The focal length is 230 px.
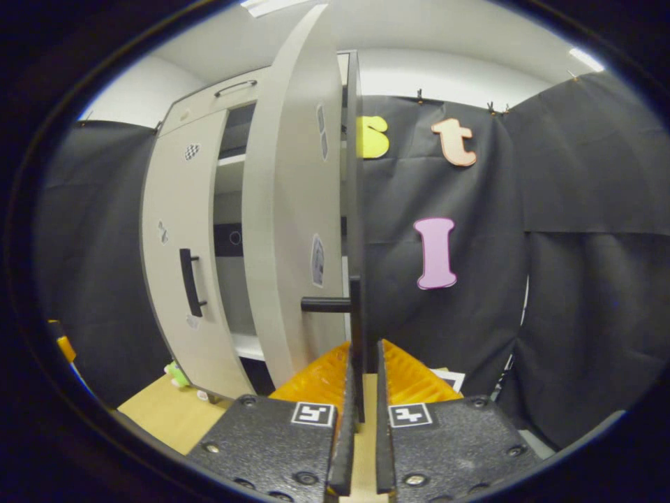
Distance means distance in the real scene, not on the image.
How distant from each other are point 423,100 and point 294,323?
1.214 metres

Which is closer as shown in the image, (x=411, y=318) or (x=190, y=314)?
(x=190, y=314)

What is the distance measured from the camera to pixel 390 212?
0.858m

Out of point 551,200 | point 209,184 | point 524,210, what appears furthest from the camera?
point 524,210

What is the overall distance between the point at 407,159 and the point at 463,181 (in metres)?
0.260

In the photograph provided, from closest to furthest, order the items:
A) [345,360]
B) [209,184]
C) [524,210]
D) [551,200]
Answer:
[345,360] < [209,184] < [551,200] < [524,210]

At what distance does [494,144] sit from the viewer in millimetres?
749

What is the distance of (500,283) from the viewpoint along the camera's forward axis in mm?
785

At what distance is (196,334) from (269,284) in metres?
0.478

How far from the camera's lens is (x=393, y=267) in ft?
2.842

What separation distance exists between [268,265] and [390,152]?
3.066ft

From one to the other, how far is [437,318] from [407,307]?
0.153 metres

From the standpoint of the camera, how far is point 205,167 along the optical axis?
364mm

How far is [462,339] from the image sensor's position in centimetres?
84.2

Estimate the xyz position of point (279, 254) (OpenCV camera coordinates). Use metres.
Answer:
(-0.026, 0.002, 0.101)

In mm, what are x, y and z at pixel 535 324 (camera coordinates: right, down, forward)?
(884, 374, 650)

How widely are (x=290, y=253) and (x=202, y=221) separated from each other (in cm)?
35.1

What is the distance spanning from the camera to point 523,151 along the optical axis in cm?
64.7

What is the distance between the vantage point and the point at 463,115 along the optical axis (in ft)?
2.522

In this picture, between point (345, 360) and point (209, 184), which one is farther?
point (209, 184)

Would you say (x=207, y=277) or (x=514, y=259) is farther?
(x=514, y=259)

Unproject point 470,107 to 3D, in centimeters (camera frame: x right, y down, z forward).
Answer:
(64.2, -84.5, 75.5)

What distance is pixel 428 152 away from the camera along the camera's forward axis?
32.18 inches
